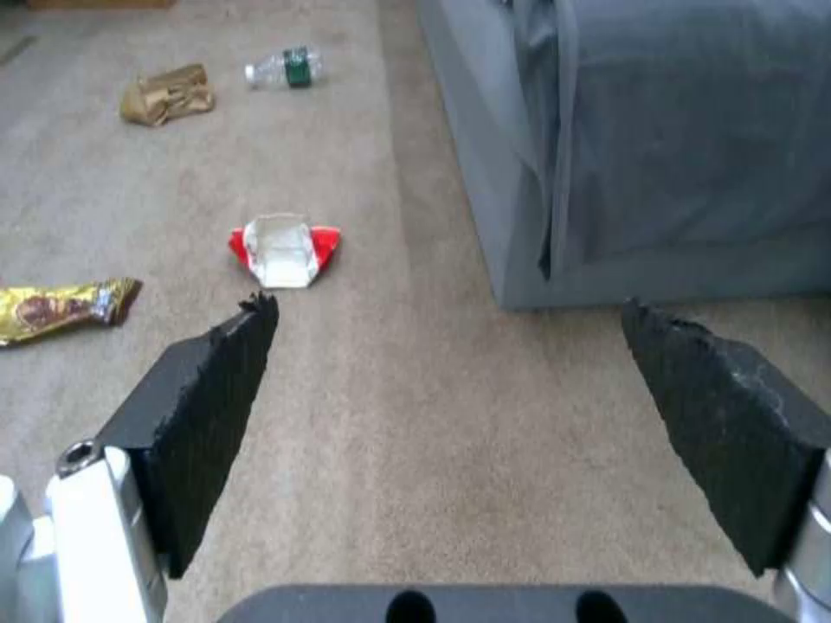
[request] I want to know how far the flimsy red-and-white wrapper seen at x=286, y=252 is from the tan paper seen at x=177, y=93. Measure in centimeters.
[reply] 53.0 cm.
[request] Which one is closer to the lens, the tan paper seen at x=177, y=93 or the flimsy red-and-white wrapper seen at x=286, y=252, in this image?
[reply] The flimsy red-and-white wrapper.
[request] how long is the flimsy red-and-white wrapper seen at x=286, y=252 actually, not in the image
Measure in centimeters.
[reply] 14.1 cm.
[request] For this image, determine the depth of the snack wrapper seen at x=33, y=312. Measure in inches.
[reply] 21.6 in.
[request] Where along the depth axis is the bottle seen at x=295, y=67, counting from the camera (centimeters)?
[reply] 97.0 cm.
